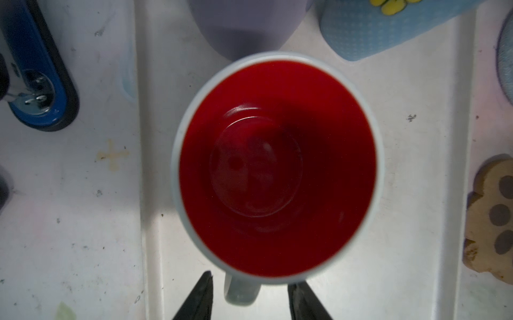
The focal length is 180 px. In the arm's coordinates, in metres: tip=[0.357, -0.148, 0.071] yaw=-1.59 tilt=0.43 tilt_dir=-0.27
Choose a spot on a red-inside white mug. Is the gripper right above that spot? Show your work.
Red-inside white mug: pixel (277, 166)
Where the gripper would land: (239, 234)
Offset right in the picture ≈ 0.029 m
Offset up in the picture ≈ 0.054 m
Picture right, in the arm's axes = (cos(yaw), sin(yaw)) = (cos(-1.59), sin(-1.59)) = (-0.019, -1.000)
Picture up, in the arm's axes = (-sin(yaw), cos(yaw)) = (1.000, -0.019)
Move = offset right · picture right + offset up · picture up = 0.029 · (-0.019, -1.000) + 0.054 · (1.000, -0.019) = (0.053, -0.030) m
New position = tip + move = (0.357, -0.148) + (0.053, -0.030) = (0.410, -0.178) m
Length of the move = √(0.053² + (-0.030)²) = 0.061 m
Lined up (within 0.02 m)? 0.061 ≥ 0.02, so no
